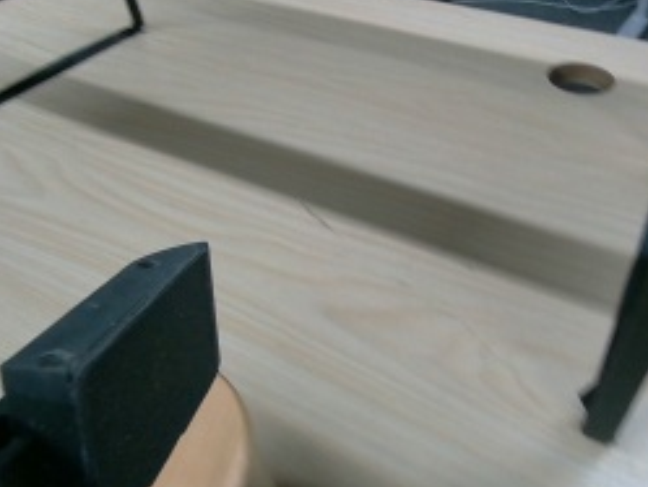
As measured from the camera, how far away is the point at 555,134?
0.356 meters

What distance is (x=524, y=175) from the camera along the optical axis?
0.330 m

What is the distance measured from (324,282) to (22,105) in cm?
29.7

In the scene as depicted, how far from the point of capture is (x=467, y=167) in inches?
13.42

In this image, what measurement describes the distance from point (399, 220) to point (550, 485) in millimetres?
158

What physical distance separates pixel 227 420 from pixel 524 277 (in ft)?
0.594

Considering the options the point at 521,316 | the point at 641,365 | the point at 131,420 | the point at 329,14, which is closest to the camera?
the point at 131,420

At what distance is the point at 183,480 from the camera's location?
0.137 metres

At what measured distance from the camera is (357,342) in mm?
260

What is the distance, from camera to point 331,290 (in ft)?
0.932

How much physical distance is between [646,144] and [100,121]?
0.373 m

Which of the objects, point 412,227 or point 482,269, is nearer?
point 482,269

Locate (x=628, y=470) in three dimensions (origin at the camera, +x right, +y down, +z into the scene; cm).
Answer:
(11.6, 8.7, 20.2)

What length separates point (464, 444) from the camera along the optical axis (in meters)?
0.219

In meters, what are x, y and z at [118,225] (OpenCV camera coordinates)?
(-0.114, -0.010, 0.338)

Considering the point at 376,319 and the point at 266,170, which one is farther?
the point at 266,170

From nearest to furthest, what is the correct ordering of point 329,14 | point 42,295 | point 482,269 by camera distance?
1. point 482,269
2. point 42,295
3. point 329,14

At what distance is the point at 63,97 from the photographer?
450 millimetres

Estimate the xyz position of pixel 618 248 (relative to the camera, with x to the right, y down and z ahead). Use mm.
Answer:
(155, 3, 280)

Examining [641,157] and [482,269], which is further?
[641,157]

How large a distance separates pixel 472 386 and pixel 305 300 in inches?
3.59

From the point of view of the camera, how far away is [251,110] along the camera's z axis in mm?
412

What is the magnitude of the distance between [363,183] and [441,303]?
102 millimetres
